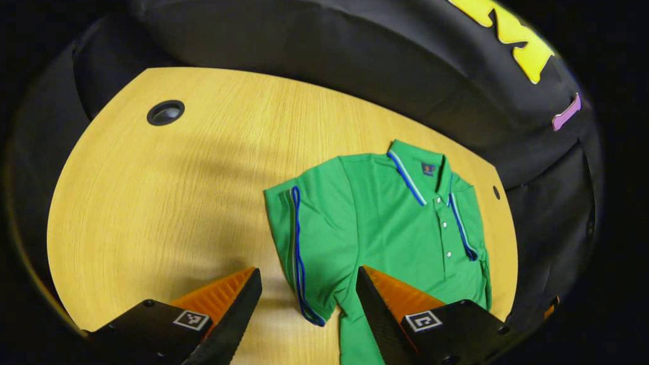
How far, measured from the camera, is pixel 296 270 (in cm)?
15.7

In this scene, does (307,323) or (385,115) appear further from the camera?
(385,115)

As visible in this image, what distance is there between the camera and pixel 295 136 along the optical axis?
242 millimetres

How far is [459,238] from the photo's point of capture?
273mm

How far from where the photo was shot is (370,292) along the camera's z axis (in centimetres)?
10.8

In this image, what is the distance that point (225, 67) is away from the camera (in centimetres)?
26.8

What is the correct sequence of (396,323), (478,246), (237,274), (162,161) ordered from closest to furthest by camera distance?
(396,323)
(237,274)
(162,161)
(478,246)

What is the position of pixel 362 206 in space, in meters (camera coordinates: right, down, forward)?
(0.045, 0.031, 0.227)

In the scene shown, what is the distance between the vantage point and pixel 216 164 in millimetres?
183

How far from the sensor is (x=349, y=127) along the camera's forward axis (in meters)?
0.295

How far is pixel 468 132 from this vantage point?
1.388 feet

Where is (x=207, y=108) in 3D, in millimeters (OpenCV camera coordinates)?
(-151, -113, 213)

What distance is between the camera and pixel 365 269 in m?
0.135

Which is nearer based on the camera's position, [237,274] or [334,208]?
[237,274]

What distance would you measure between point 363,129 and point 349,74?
4.83 inches

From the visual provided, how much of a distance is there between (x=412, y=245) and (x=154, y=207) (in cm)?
29.2

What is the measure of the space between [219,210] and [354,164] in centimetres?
17.3

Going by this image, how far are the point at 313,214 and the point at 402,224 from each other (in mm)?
120

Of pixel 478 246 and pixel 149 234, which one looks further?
pixel 478 246

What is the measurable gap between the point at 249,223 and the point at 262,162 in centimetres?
7.7

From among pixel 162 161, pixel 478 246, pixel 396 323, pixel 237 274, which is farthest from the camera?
pixel 478 246

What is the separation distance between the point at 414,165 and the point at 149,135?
379 mm

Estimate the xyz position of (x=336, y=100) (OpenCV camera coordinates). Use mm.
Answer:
(21, -162, 323)
